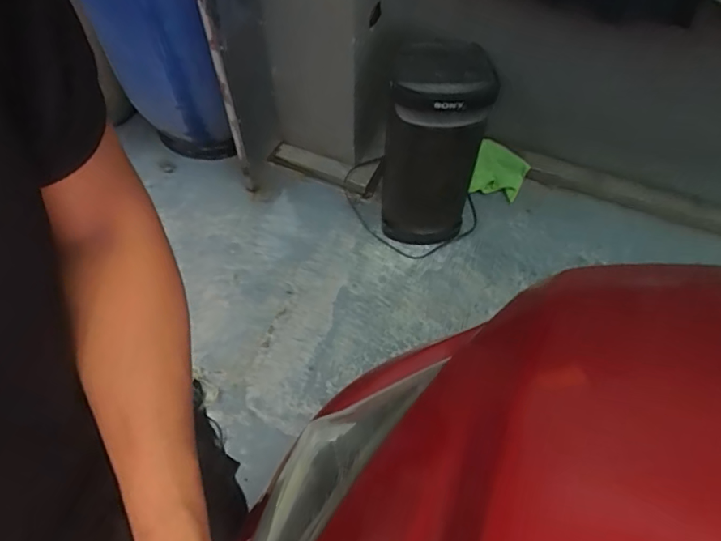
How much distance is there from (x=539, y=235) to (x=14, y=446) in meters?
1.648

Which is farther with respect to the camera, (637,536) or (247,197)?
(247,197)

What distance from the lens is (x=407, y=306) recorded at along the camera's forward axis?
162.9cm

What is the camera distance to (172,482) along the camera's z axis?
0.310 meters

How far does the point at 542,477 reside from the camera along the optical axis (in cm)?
102.1

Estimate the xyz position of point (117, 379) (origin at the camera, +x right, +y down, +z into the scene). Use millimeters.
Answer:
(-153, 68, 316)

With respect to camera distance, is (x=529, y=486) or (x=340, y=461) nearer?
(x=340, y=461)

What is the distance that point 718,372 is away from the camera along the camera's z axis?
838 mm

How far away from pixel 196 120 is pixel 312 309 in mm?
764

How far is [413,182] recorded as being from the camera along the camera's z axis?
170.6 cm

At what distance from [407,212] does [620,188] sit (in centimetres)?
70.8

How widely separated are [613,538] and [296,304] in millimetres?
1043

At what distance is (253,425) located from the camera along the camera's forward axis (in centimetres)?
142.6

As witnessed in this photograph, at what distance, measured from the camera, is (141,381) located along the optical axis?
0.321 metres

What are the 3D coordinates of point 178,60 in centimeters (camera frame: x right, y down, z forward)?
(-51.3, -59.3, 142.6)

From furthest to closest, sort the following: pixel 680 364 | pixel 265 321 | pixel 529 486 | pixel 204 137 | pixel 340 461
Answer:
pixel 204 137 > pixel 265 321 > pixel 529 486 > pixel 680 364 > pixel 340 461

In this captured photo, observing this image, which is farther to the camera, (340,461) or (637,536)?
(637,536)

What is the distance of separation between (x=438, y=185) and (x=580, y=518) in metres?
1.018

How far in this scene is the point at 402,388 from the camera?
65.1cm

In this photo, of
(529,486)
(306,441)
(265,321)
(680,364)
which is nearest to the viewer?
(306,441)

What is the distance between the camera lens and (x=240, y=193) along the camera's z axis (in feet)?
6.135

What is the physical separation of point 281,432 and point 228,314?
1.398 ft

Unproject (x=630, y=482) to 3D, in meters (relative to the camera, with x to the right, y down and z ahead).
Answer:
(0.535, 0.419, 1.000)
